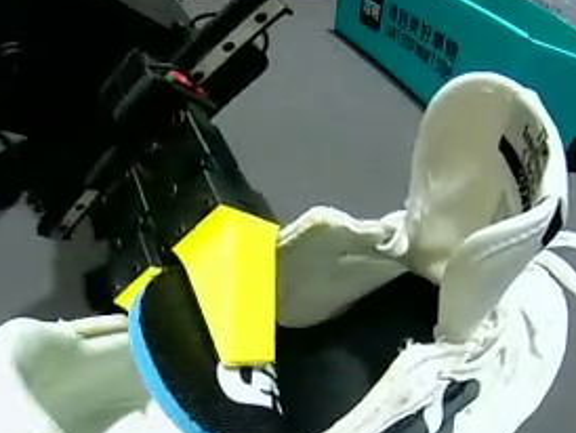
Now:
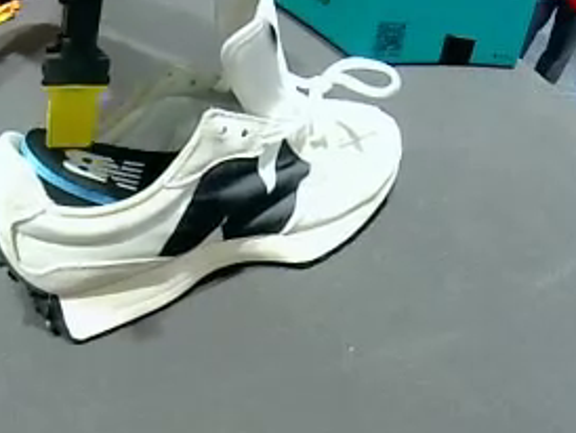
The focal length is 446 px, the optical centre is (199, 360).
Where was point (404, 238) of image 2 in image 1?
out of view
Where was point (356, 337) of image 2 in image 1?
out of view
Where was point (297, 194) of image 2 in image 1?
[455, 423]
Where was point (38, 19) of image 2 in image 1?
hidden
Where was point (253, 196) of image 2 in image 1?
out of view
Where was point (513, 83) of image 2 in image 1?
out of view
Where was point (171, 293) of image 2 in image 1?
out of view
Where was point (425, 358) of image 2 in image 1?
out of view
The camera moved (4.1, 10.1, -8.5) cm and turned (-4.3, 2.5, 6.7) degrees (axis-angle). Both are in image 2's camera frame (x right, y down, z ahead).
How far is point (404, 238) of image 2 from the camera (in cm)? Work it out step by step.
In image 1: out of view, so can't triangulate
Depth: about 29.3 cm
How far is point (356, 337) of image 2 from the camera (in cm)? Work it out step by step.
In image 1: out of view, so can't triangulate
Depth: about 26.1 cm
